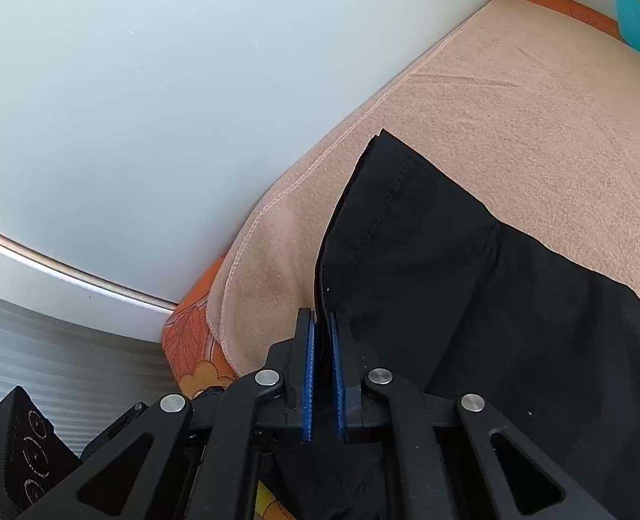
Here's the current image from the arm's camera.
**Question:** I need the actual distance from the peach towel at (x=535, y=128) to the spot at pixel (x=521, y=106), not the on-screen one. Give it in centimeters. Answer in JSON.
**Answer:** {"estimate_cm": 2.8}

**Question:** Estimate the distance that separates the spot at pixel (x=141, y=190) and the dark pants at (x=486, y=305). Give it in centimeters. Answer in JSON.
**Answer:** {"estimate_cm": 23.4}

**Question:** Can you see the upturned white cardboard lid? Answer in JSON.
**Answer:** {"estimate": false}

